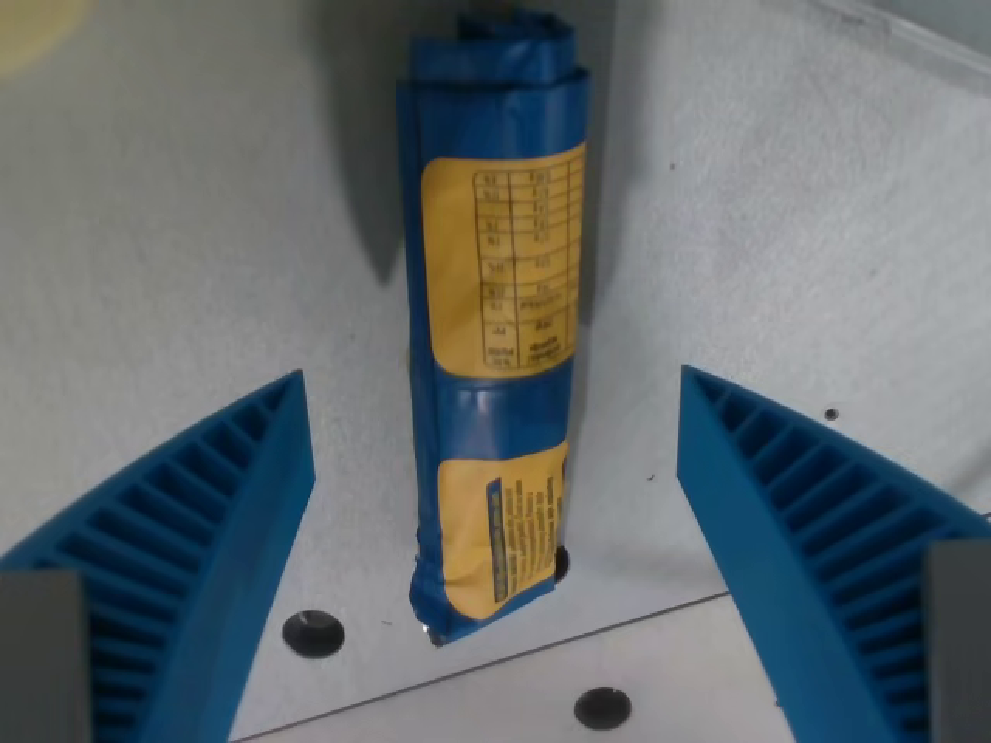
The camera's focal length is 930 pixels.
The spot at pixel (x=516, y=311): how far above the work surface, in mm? 30 millimeters.
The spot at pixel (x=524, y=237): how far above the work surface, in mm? 29 millimeters.
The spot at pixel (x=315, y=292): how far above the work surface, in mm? 0 millimeters.
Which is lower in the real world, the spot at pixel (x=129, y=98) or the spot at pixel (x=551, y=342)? The spot at pixel (x=129, y=98).
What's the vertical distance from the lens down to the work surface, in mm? 213 millimeters.
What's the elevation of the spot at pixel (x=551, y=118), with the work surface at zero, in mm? 30 millimeters.
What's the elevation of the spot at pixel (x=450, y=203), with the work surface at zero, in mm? 28 millimeters.
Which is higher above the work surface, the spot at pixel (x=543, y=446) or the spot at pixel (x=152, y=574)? The spot at pixel (x=152, y=574).
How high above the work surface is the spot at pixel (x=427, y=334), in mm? 25 millimeters.
